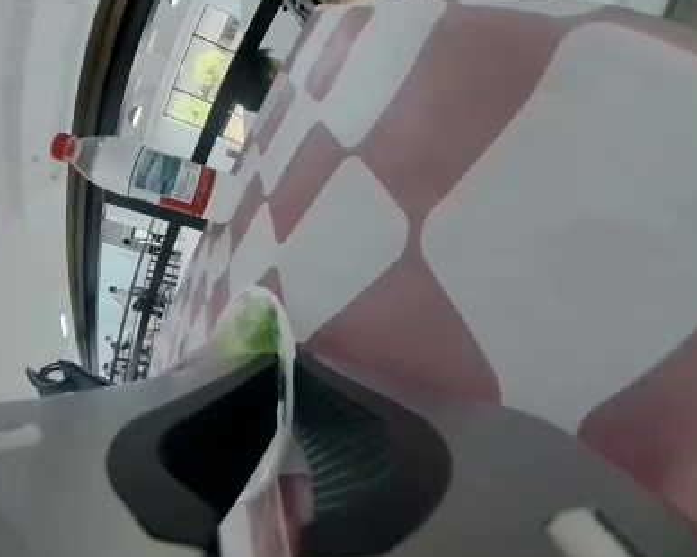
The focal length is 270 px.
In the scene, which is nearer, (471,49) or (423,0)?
(471,49)

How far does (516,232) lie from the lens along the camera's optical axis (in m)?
0.07

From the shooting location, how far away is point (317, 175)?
168mm

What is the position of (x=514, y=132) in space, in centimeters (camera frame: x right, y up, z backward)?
(5.5, 4.4, -7.6)

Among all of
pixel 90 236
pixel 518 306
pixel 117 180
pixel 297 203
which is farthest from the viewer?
pixel 90 236

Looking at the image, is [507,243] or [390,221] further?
[390,221]

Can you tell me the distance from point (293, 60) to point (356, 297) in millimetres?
306

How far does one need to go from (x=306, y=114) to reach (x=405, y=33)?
0.11 meters

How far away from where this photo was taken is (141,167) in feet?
0.72

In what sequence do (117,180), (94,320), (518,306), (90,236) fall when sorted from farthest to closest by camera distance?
(94,320) → (90,236) → (117,180) → (518,306)

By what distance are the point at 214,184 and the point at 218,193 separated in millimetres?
12

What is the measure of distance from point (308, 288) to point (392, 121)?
9.8 centimetres

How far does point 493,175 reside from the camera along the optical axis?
81mm

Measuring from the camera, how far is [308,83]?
20.9 centimetres

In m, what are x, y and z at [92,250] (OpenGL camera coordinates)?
(-0.613, 0.043, -0.481)

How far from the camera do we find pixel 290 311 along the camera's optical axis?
0.16 m

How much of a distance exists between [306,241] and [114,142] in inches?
10.00

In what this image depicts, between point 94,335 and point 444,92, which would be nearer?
point 444,92

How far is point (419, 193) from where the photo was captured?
0.10 meters

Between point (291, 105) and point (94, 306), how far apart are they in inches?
34.77

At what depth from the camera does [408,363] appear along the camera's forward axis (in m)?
0.10

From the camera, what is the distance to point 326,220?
151mm

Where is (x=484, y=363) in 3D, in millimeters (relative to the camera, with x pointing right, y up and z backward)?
(39, -25, -77)
